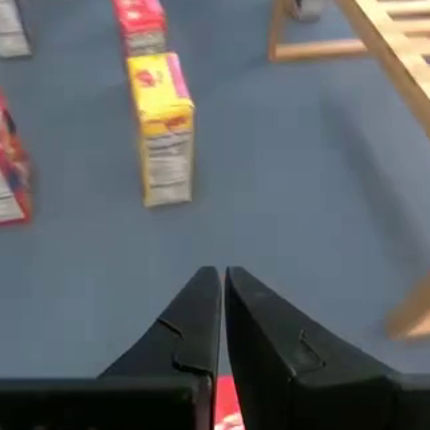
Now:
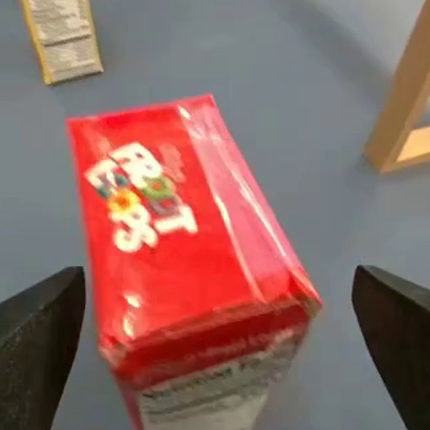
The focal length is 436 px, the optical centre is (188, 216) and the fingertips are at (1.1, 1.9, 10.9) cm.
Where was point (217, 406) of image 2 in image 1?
out of view
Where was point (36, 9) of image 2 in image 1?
[152, 168]
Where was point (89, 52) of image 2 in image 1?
[184, 190]
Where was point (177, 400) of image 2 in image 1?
out of view
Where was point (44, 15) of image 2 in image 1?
[157, 171]
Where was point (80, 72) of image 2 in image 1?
[174, 201]
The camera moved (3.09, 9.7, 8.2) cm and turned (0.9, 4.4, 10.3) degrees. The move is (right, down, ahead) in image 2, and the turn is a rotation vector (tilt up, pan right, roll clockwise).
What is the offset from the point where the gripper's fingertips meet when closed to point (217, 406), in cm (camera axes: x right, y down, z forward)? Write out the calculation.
In image 1: out of view, so can't triangulate
Depth ~ 11.2 cm
Right of the camera = (x - centre x) * depth / focal length = (217 - 188) * 11.2 / 436 = 0.7 cm
Down from the camera = (y - centre y) * depth / focal length = (406 - 216) * 11.2 / 436 = 4.9 cm
From the fingertips = (right, down, depth) - fingertips = (0.7, 4.9, 11.2) - (1.1, 1.9, 10.9) = (-0.4, 3.0, 0.3) cm
Between the fingers? no
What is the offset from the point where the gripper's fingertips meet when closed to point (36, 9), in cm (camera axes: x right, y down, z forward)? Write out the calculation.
In image 1: (152, 168)
Lens distortion: small
Without the rotation = (152, 168) rotated by (-0.9, -4.4, -10.3) degrees = (111, 185)
Parallax in y = 185 - 9 = 176 px
Pixels from centre = 185 - 216 = -31 px
Depth = (focal length * move down - pixels from centre * move ahead) / parallax = (436 * 9.7 - (-31) * 8.2) / 176 = (4229.2 - (-254.2)) / 176 = 4483.4 / 176 = 25.5 cm
Right of the camera = (x - centre x) * depth / focal length = (36 - 188) * 25.5 / 436 = -8.9 cm
Down from the camera = (y - centre y) * depth / focal length = (9 - 216) * 25.5 / 436 = -12.1 cm
From the fingertips = (right, down, depth) - fingertips = (-8.9, -12.1, 25.5) - (1.1, 1.9, 10.9) = (-10.0, -14.0, 14.6) cm
Between the fingers? no
